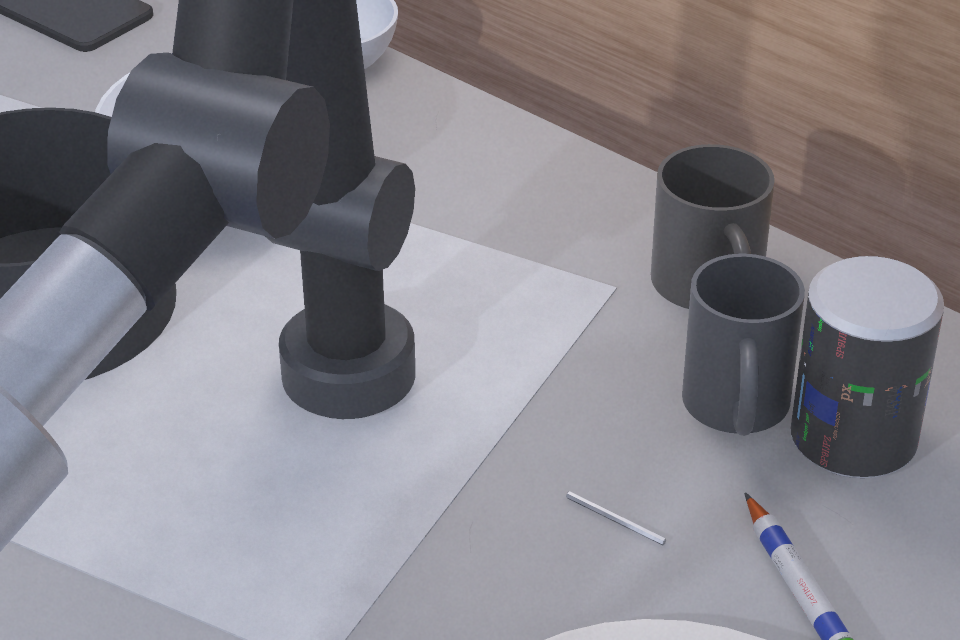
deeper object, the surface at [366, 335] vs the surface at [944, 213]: surface at [944, 213]
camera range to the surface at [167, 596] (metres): 1.029
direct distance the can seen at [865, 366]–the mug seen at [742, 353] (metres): 0.070
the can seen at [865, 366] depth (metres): 1.044
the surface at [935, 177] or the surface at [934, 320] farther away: surface at [935, 177]
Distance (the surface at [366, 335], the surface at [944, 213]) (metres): 0.441
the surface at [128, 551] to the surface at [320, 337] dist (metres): 0.169
